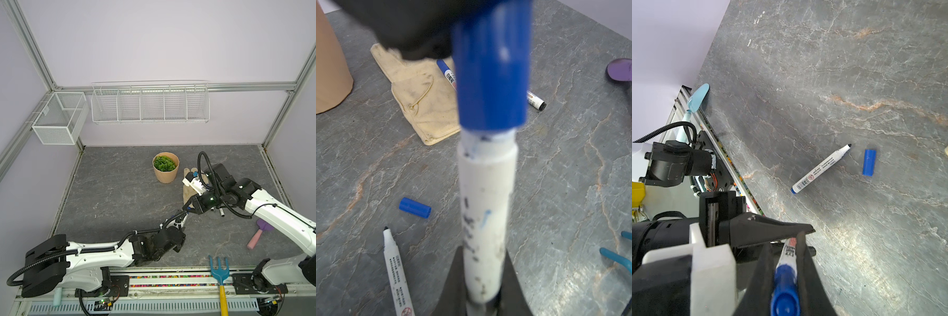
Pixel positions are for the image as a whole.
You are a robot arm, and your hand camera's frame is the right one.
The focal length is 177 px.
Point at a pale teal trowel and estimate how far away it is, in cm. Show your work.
Position in the image: (697, 95)
Edge pixels: (690, 110), (704, 83)
Size in the image = √((704 - 690)² + (110 - 83)²) = 30 px
Actual size ≈ 8.6 cm
Depth = focal length × actual size / size in the image = 177 × 8.6 / 30 = 50.7 cm
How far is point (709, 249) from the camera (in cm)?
10.0
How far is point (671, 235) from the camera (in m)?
0.167
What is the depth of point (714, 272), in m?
0.083
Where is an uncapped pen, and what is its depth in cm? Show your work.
Position in the image: (822, 168)
Edge pixels: (792, 191), (849, 145)
Size in the image = √((849 - 792)² + (191 - 145)²) = 73 px
Actual size ≈ 12.0 cm
Depth = focal length × actual size / size in the image = 177 × 12.0 / 73 = 29.1 cm
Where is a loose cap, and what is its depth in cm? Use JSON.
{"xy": [869, 162], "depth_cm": 24.3}
